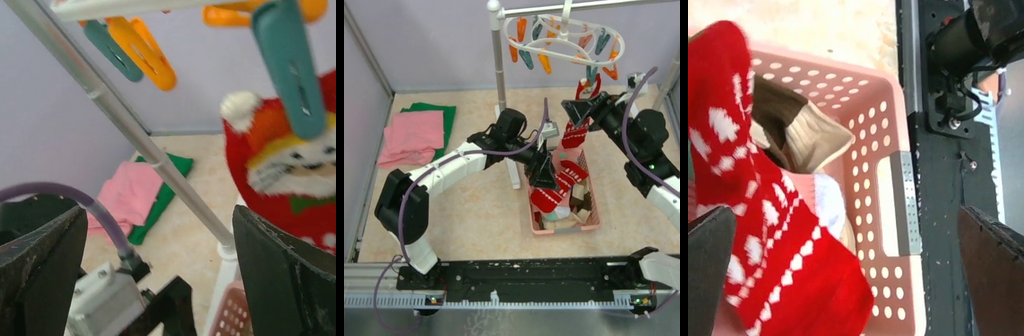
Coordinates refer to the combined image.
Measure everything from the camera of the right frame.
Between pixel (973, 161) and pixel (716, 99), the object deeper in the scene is pixel (973, 161).
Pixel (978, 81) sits 0.490 meters from the camera.
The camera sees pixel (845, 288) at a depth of 0.232 meters.
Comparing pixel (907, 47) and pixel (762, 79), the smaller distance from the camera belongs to pixel (762, 79).
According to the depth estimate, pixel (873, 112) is 0.331 meters from the camera.
